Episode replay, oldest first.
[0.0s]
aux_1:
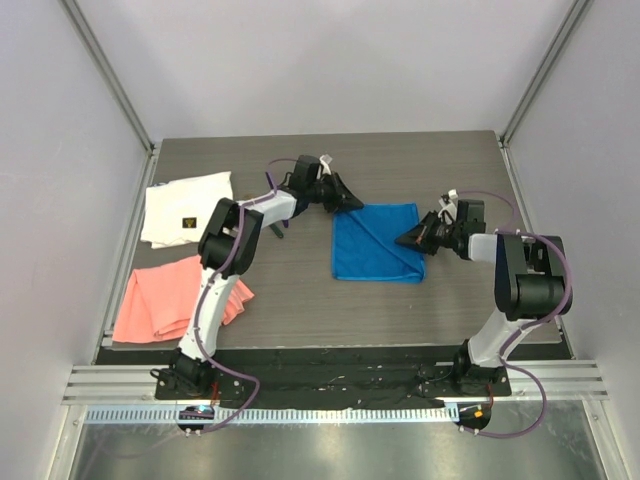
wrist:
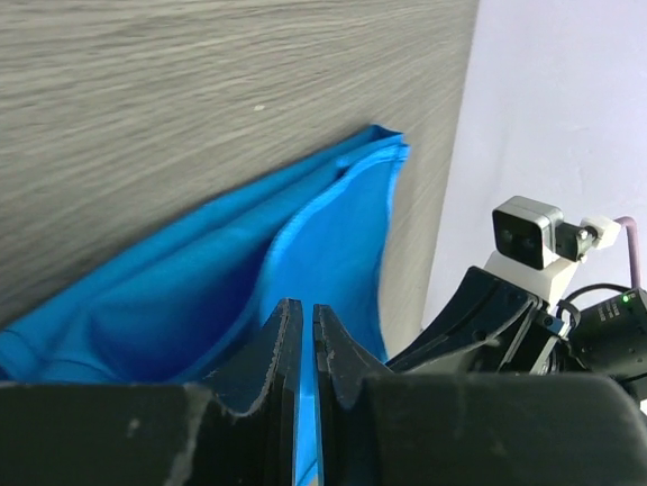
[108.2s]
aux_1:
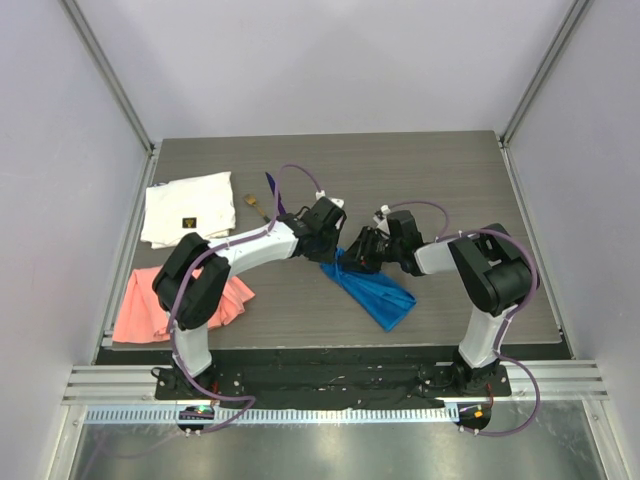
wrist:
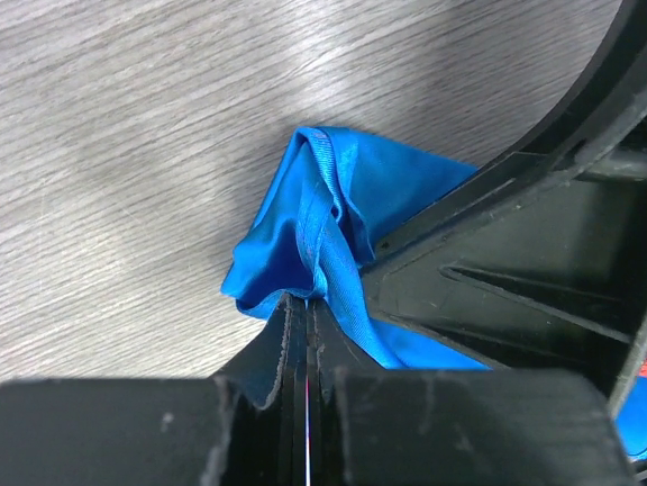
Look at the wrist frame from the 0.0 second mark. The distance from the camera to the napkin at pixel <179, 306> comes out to 0.137 m.
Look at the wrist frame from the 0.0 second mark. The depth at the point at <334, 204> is 0.224 m.
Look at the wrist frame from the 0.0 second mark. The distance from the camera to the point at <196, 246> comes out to 0.139 m.
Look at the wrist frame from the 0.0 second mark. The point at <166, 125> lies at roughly 0.125 m from the camera.
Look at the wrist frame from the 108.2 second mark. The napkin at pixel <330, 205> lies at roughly 0.150 m from the camera.
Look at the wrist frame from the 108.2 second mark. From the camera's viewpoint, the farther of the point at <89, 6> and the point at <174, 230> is the point at <174, 230>.
